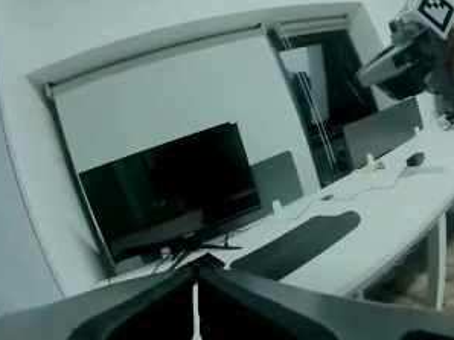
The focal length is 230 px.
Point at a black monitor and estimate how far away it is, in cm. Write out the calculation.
Pixel: (154, 198)
Opposite edges: (97, 220), (250, 169)
Span in the image = √((250 − 97)² + (220 − 169)²) = 161 px
Actual span ≈ 61.4 cm
Distance from the camera = focal length × actual span / span in the image = 230 × 61.4 / 161 = 87.7 cm
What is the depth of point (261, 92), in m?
1.274
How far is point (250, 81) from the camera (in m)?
1.265
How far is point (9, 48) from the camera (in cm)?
79.5
